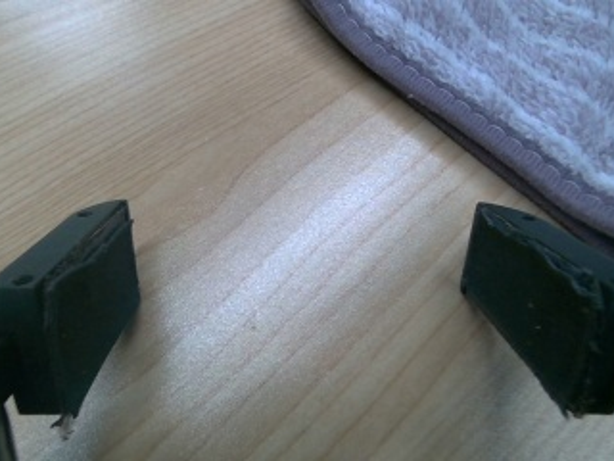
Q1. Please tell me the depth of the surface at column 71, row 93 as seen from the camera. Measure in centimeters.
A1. Roughly 12.5 centimeters

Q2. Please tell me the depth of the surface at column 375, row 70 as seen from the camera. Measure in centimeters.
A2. Roughly 14.6 centimeters

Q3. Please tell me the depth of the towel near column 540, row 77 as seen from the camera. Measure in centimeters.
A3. Roughly 14.9 centimeters

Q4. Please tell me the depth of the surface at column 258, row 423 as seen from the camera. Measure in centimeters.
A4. Roughly 9.7 centimeters

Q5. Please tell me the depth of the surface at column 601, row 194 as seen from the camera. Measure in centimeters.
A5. Roughly 13.2 centimeters

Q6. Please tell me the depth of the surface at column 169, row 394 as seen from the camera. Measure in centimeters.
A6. Roughly 9.6 centimeters

